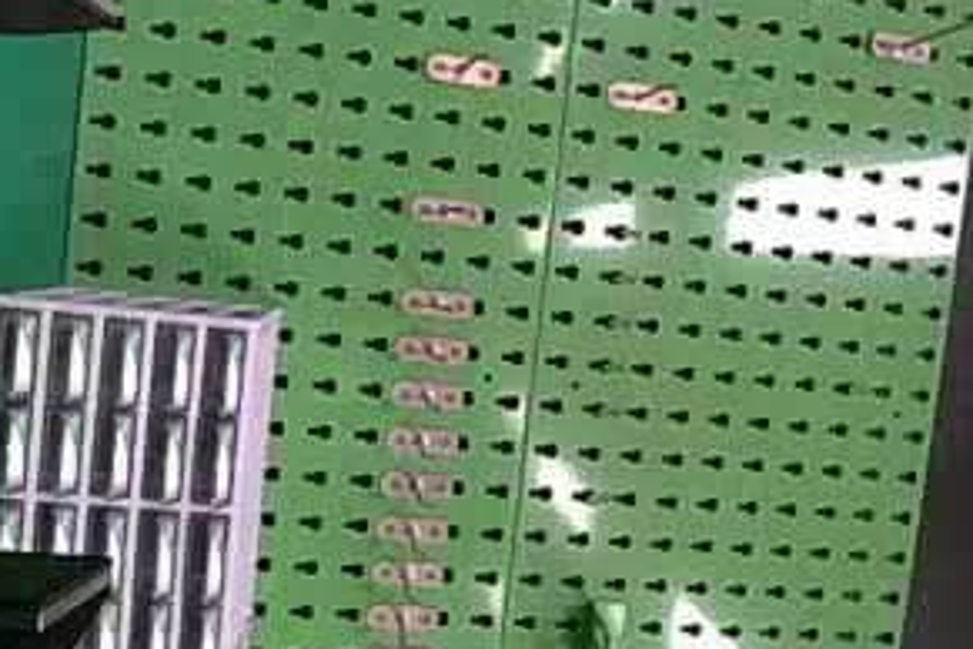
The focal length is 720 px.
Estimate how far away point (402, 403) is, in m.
0.778
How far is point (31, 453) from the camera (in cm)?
58.9
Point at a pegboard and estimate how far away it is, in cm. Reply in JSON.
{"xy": [677, 235], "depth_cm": 80.4}
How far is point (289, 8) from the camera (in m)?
0.740
